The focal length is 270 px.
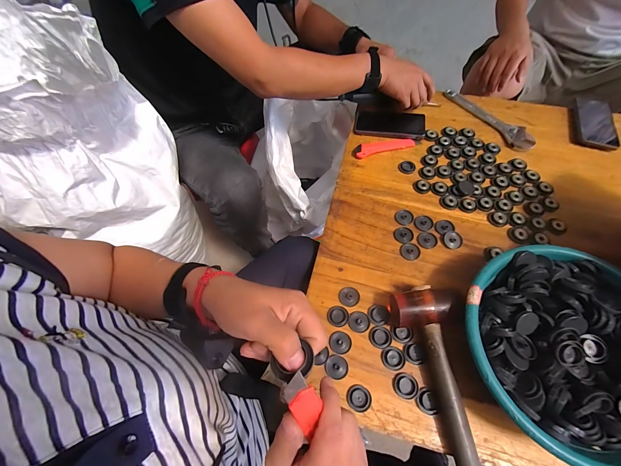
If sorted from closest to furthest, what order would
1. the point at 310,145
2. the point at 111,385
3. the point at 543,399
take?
the point at 111,385 < the point at 543,399 < the point at 310,145

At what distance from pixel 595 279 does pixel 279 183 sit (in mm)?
586

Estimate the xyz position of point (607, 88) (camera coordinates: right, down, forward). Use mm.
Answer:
(907, -441, 836)

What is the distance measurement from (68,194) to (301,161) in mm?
760

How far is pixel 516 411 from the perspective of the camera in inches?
12.49

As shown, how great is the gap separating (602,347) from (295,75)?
2.061 feet

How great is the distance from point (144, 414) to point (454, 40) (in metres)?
2.122

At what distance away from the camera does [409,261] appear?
49.6 centimetres

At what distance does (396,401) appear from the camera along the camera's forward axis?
0.397 meters

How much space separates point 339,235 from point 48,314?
1.352 feet

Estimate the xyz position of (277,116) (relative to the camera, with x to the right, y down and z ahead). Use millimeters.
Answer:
(-87, -305, 720)

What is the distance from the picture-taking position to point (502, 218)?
0.526 metres

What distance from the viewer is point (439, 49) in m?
1.619

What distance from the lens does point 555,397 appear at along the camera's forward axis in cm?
33.6

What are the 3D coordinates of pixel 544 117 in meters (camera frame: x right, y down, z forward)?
(0.560, -0.276, 0.655)

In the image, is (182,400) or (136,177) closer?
(182,400)

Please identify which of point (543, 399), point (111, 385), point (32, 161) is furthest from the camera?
point (32, 161)

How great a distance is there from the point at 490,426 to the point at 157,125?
80.3 centimetres

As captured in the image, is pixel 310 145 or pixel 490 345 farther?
pixel 310 145

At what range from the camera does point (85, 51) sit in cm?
55.5

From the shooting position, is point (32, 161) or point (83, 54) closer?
point (32, 161)

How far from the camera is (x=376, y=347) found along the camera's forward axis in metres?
0.428

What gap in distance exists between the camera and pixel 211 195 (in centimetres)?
56.4
